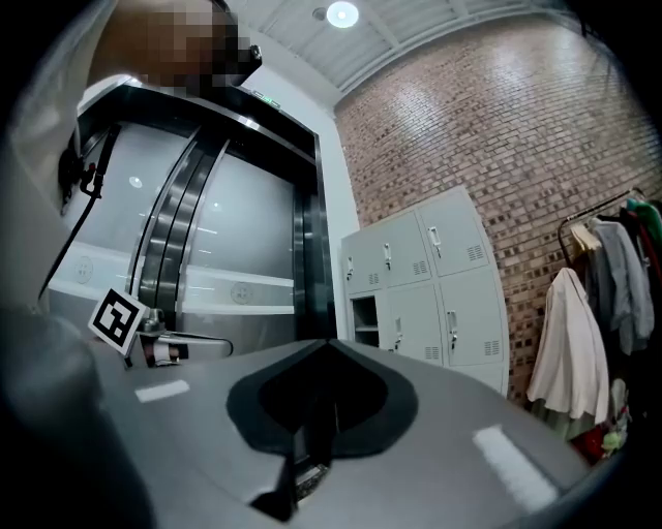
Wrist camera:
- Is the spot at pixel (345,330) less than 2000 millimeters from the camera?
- yes
